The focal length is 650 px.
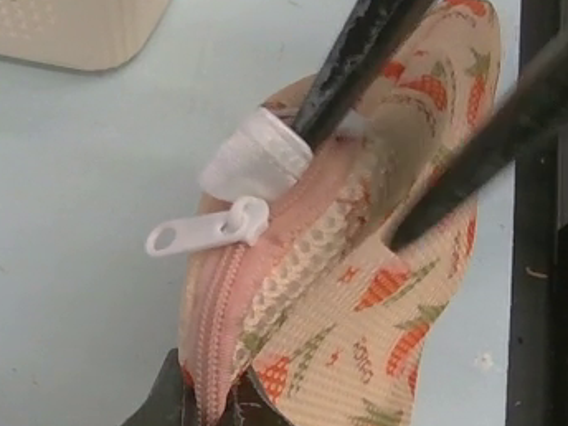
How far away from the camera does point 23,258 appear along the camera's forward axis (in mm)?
394

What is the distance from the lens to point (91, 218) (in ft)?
1.35

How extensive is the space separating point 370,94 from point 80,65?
0.35 metres

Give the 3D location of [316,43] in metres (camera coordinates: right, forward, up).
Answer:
(0.022, 0.494, 0.123)

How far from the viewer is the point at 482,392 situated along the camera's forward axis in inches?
15.79

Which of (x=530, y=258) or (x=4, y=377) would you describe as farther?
(x=530, y=258)

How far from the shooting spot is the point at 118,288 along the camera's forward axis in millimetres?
395

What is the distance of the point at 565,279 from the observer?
0.44 meters

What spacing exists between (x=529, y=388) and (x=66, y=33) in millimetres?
369

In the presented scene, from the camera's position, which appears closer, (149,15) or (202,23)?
(149,15)

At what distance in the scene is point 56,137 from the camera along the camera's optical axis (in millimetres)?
432

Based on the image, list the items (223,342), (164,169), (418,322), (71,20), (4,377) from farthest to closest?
1. (164,169)
2. (71,20)
3. (4,377)
4. (418,322)
5. (223,342)

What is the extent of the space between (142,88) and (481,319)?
0.906ft

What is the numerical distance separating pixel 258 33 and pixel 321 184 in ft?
1.28

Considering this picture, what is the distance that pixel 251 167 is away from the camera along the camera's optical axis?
0.375 feet

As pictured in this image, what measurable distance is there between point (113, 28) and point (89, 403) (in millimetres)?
235

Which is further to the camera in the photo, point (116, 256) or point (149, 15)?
point (149, 15)

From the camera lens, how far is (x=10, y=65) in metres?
0.45

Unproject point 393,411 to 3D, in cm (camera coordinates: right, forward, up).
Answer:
(3.8, 22.2, -6.9)

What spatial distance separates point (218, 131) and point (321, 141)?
1.105ft

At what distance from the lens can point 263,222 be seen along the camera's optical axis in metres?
0.11

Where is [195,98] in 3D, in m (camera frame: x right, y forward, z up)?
(-0.063, 0.460, 0.080)

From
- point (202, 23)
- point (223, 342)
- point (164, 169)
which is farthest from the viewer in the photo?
point (202, 23)
